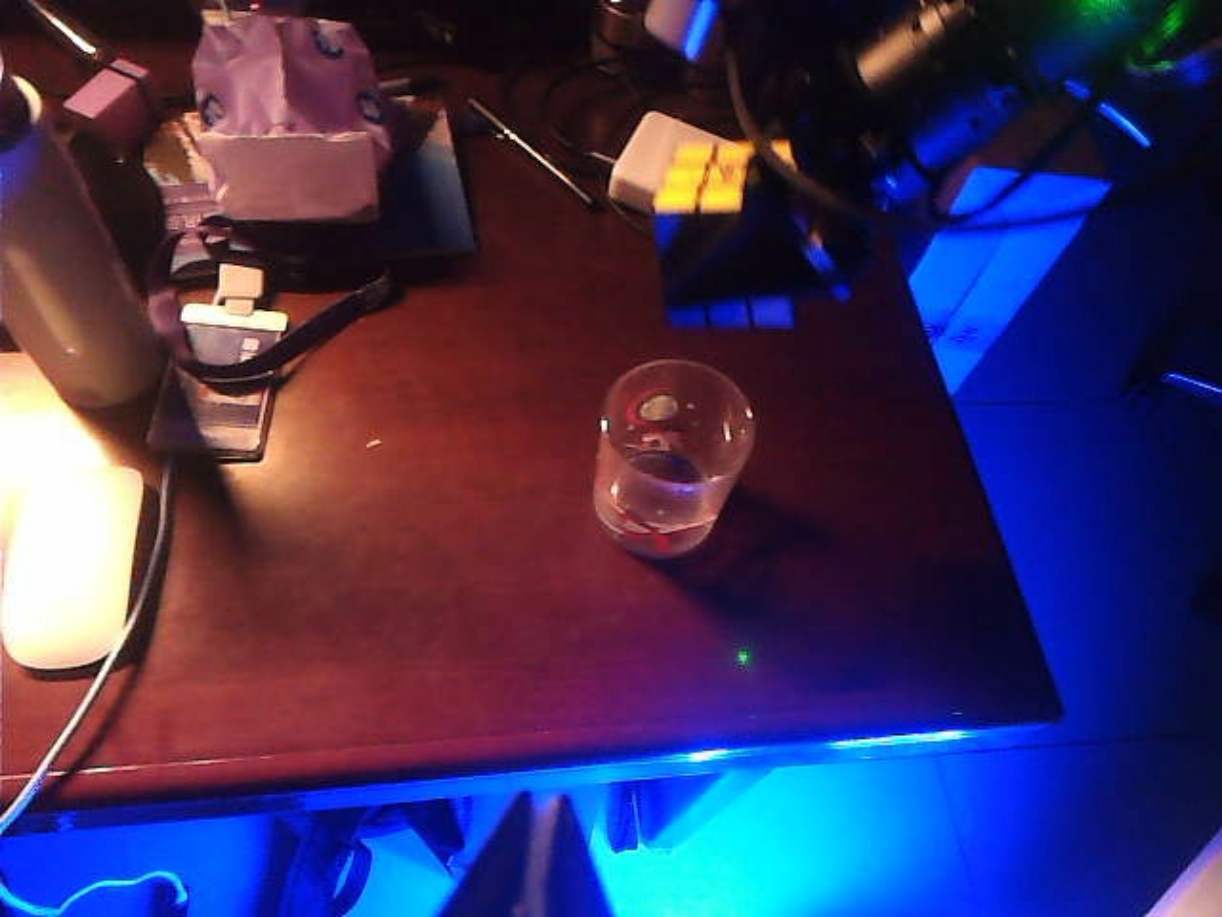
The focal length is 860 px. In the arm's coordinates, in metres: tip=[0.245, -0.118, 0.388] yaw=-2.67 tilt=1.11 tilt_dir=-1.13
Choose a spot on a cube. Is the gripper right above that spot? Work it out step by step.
Cube: pixel (726, 239)
Where the gripper would land: below the picture
Gap right in the picture ~ 0.054 m
Gap up in the picture ~ 0.241 m
Picture right, in the arm's axes = (cos(yaw), sin(yaw)) = (cos(-2.67), sin(-2.67)) = (-0.891, -0.454)
Picture up, in the arm's axes = (-sin(yaw), cos(yaw)) = (0.454, -0.891)
Move = gap right * picture right + gap up * picture up = 0.054 * (-0.891, -0.454) + 0.241 * (0.454, -0.891) = (0.061, -0.239) m
Target = tip + move = (0.245, -0.118) + (0.061, -0.239) = (0.306, -0.357) m
Length of the move = sqrt(0.061**2 + (-0.239)**2) = 0.247 m
Lined up (within 0.02 m)? 0.247 >= 0.02, so no
